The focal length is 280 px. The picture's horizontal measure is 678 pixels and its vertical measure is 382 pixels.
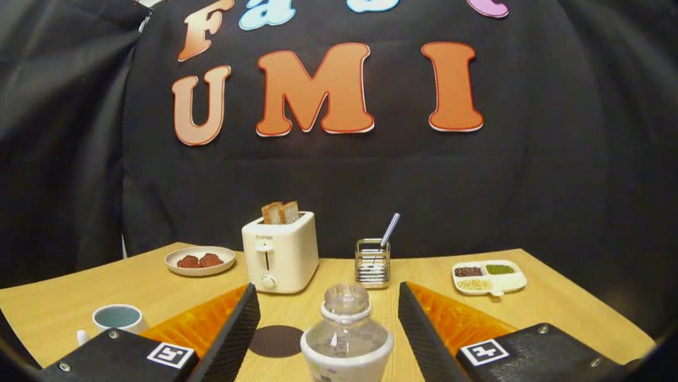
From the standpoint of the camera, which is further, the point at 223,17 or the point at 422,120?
the point at 223,17

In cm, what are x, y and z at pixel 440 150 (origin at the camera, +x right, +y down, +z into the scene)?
(25.9, -11.5, 66.7)

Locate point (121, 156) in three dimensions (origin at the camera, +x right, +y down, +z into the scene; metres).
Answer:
(-0.961, -0.158, 0.944)

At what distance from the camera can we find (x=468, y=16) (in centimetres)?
59.8

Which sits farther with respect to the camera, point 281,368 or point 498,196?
point 498,196

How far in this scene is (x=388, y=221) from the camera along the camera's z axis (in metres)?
0.720

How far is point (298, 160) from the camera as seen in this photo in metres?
0.744

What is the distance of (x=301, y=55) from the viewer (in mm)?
708

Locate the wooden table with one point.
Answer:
(568, 320)

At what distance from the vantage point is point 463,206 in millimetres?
675

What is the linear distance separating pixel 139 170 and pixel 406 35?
45.06 inches

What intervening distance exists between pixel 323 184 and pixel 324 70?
14.11 inches

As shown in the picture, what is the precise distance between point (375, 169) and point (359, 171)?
4.2 cm

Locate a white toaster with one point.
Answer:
(280, 251)

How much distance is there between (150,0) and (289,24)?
4.166 feet

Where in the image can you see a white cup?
[116, 320]

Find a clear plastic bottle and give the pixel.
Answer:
[345,358]

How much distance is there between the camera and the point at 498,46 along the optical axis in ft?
1.946

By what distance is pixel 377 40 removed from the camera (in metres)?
0.659

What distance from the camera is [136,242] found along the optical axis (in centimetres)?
97.2

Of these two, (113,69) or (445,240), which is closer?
(445,240)

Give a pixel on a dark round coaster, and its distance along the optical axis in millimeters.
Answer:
(277, 340), 344 millimeters

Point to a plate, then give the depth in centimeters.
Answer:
(200, 260), 60.2 centimeters
